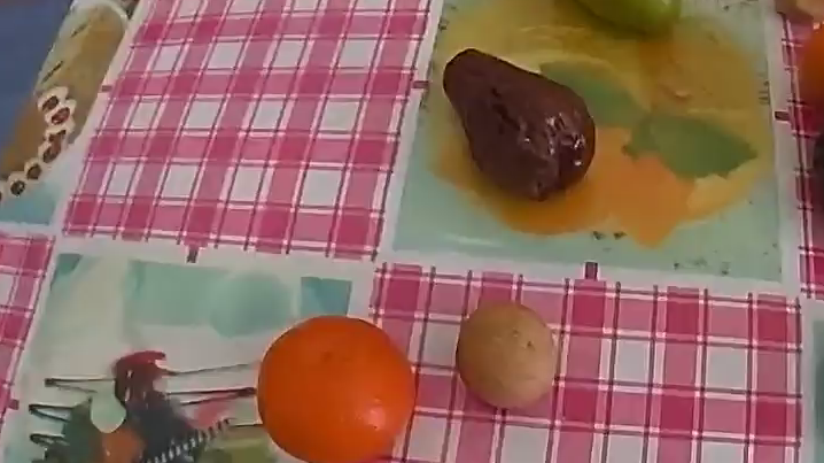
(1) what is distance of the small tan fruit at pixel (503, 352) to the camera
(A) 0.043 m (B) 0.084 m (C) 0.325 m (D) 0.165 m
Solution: (D) 0.165 m
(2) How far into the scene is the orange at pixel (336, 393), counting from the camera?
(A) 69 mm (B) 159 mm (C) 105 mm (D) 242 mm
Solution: (B) 159 mm
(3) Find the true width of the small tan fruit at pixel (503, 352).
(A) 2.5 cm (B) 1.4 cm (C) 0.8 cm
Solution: (A) 2.5 cm
